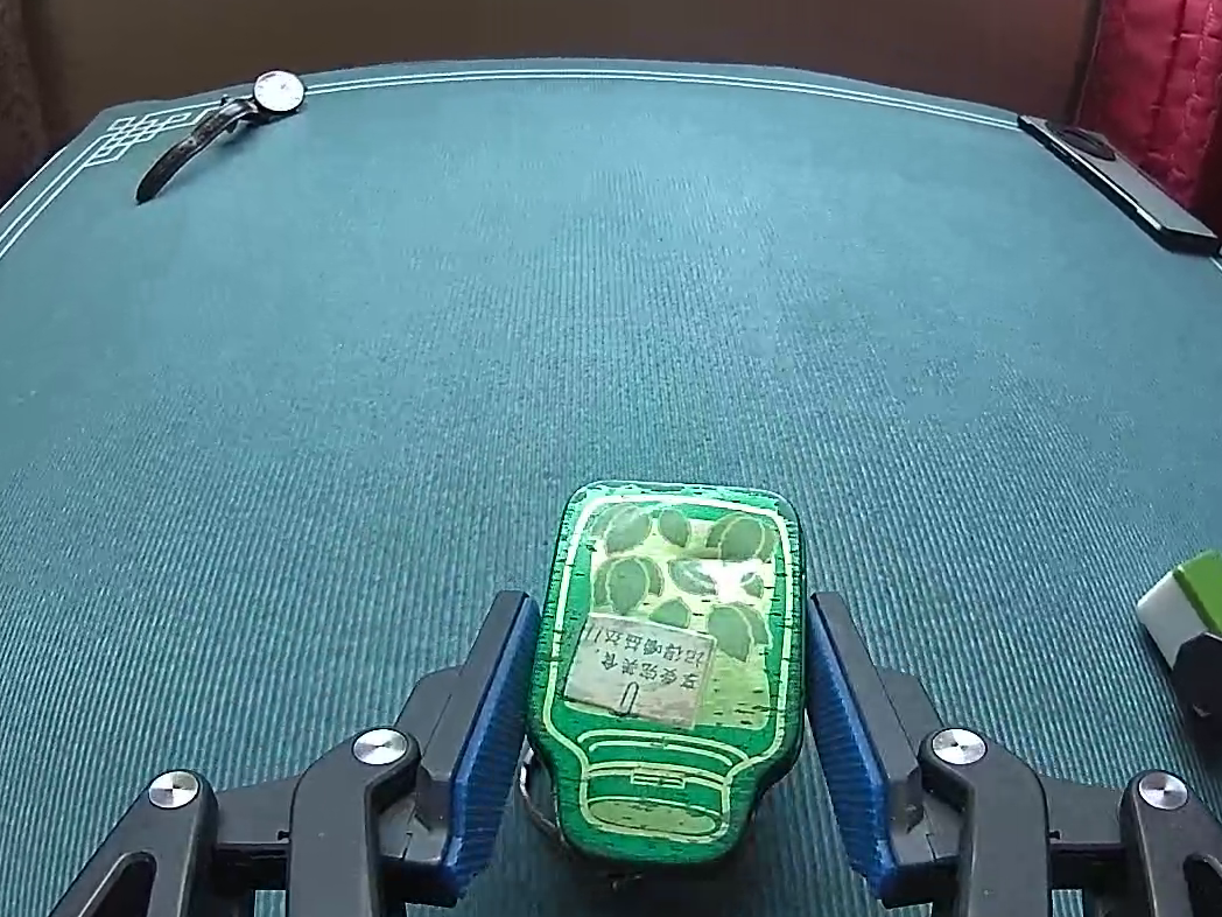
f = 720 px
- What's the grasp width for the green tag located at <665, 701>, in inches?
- 1.6 inches.
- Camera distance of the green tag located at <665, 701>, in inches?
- 3.9 inches.
